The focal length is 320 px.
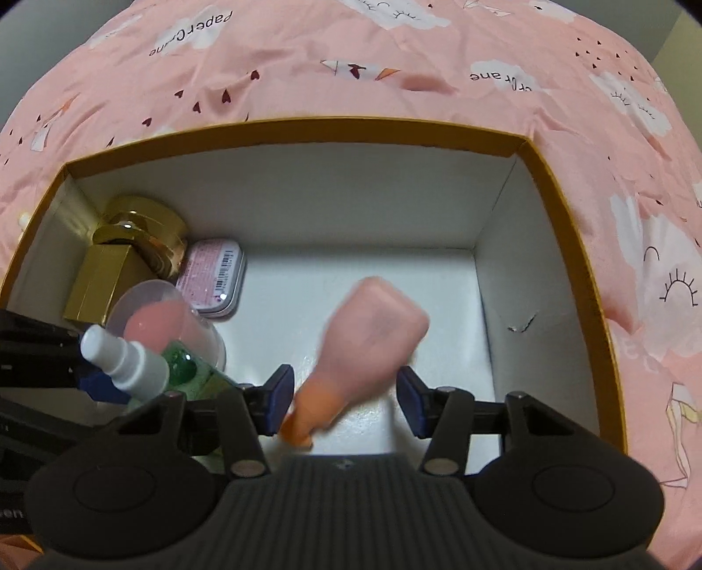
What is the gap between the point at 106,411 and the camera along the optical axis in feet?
0.554

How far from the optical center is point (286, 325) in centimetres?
22.6

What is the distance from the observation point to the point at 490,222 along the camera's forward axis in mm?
214

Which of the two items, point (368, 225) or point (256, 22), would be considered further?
point (256, 22)

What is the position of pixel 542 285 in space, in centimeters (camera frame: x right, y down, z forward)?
(10.5, -0.6, 15.3)

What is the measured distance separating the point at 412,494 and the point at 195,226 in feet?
0.758

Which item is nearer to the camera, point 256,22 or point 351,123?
point 351,123

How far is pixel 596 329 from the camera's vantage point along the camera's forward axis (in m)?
0.108

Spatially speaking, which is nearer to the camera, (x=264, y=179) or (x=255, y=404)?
(x=255, y=404)

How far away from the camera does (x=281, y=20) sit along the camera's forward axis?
1.136 feet

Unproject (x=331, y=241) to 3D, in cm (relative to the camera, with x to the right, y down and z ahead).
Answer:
(-1.1, -4.1, 24.5)

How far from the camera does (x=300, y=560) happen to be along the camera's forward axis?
0.033 meters

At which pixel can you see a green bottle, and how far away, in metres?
[189,368], 0.127 metres

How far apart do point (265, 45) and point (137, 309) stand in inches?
15.17

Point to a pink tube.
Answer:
(373, 333)

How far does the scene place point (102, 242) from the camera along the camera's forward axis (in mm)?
186

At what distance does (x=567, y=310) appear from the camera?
13.1 centimetres

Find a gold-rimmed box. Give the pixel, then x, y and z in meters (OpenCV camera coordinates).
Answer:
[307, 127], at (-0.020, -0.089, 0.158)

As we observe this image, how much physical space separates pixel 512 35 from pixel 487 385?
0.682 m

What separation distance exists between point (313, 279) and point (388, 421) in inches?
4.44
